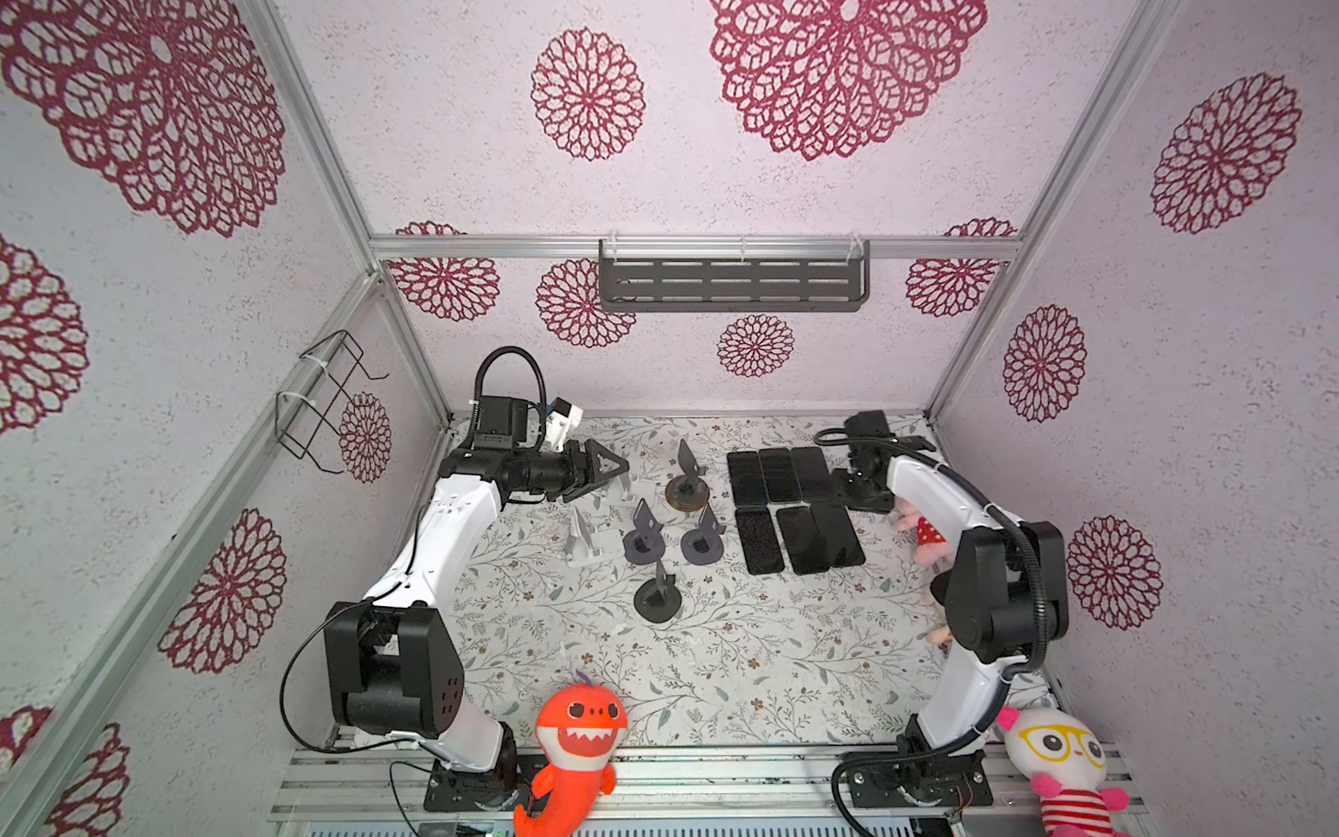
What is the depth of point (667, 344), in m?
1.144
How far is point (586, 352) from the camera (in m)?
1.144
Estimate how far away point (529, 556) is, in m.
0.999
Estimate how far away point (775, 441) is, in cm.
119.4
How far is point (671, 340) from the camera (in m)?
1.139
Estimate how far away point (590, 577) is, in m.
0.973
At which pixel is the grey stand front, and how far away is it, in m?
(651, 602), 0.923 m
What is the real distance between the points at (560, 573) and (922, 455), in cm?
64.9
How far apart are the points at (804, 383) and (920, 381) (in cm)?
27.0
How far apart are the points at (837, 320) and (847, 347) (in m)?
0.078
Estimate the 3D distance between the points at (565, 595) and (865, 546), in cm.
58.2
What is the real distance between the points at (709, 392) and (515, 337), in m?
0.459
